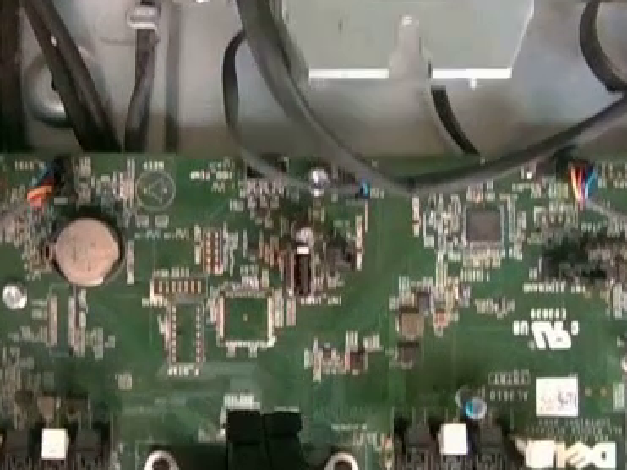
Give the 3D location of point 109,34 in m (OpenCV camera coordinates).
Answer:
(-0.069, -0.068, 0.217)

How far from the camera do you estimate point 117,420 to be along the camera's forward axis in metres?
0.207

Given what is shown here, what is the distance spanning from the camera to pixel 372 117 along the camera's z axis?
0.224m

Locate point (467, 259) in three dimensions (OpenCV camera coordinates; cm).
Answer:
(4.7, 0.7, 21.6)

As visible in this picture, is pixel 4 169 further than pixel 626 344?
No

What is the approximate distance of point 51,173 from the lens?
183 millimetres

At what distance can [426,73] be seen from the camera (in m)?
0.131

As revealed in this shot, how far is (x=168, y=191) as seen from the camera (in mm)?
205

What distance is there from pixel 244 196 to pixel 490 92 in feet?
0.296

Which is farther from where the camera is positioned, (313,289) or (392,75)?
(313,289)

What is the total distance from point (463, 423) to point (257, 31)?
0.442 feet

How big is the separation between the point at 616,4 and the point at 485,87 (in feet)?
0.175

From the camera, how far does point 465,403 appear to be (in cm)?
21.3

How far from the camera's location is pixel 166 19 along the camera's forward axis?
217mm

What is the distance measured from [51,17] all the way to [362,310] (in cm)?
13.6

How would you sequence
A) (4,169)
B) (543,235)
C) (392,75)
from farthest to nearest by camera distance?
(543,235), (4,169), (392,75)

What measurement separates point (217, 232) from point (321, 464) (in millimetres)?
78

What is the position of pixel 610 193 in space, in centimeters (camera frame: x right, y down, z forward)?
(9.2, -1.3, 22.1)

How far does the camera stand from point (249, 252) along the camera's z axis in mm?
209

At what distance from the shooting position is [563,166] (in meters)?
0.205

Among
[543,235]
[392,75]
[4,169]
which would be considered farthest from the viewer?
[543,235]

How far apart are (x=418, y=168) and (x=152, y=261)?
0.087 metres

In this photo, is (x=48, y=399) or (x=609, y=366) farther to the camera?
(x=609, y=366)
